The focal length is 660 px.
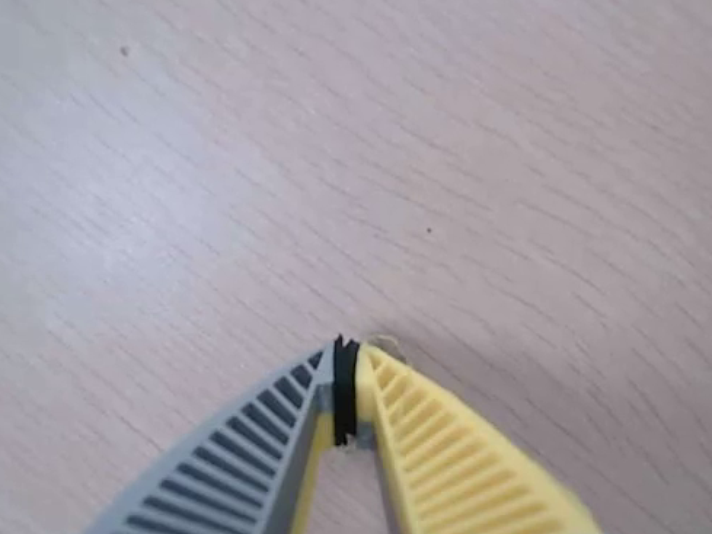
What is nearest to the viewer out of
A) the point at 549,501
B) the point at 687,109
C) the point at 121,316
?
the point at 549,501

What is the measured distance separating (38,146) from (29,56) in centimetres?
1.7

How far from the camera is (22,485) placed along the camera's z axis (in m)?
0.144

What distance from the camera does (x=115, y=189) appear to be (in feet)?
0.435

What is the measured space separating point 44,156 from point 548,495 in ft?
0.367

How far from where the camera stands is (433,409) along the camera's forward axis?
0.104 meters

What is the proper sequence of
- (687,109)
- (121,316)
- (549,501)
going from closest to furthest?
1. (549,501)
2. (687,109)
3. (121,316)

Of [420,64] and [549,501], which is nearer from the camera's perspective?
[549,501]

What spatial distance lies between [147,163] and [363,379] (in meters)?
0.060

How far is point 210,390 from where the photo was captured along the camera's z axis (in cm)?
13.5

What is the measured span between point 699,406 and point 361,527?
0.226ft

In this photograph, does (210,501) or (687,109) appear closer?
(210,501)

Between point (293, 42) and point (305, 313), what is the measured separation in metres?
0.051

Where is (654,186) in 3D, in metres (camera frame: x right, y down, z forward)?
(0.054, -0.014, 0.118)

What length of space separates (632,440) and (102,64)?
0.407 ft

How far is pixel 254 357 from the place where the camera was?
0.133 meters

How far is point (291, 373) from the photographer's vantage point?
0.115 m

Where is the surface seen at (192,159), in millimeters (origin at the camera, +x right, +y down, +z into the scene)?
(-32, -21, 130)

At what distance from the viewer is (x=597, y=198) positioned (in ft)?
0.391

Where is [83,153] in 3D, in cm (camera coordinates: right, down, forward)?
(-5.4, -2.2, 13.3)

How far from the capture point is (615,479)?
4.93 inches

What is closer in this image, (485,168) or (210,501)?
(210,501)

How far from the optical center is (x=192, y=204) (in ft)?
0.429
